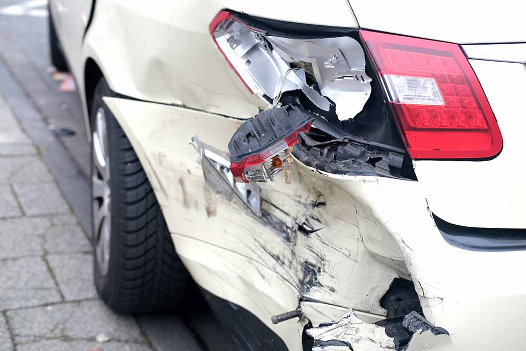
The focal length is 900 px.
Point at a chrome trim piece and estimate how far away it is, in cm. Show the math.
Position in the image: (225, 177)
Edges: (190, 140), (260, 216)
Size in pixels = √((260 - 190)² + (216 - 140)²) = 103 px
Actual size ≈ 22.3 cm
Distance = focal length × actual size / size in pixels = 900 × 22.3 / 103 = 194.9 cm
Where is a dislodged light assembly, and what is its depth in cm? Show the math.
Position in the image: (266, 142)
Edges: (233, 175), (300, 109)
Size in pixels = √((300 - 233)² + (175 - 109)²) = 94 px
Actual size ≈ 17.7 cm
Distance = focal length × actual size / size in pixels = 900 × 17.7 / 94 = 169.5 cm
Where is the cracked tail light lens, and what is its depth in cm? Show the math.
Position in the image: (434, 98)
Edges: (365, 30), (485, 157)
Size in pixels = √((485 - 365)² + (157 - 30)²) = 175 px
Actual size ≈ 31.4 cm
Distance = focal length × actual size / size in pixels = 900 × 31.4 / 175 = 161.5 cm
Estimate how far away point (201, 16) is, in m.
1.903
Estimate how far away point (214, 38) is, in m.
1.870
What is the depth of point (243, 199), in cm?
195.4
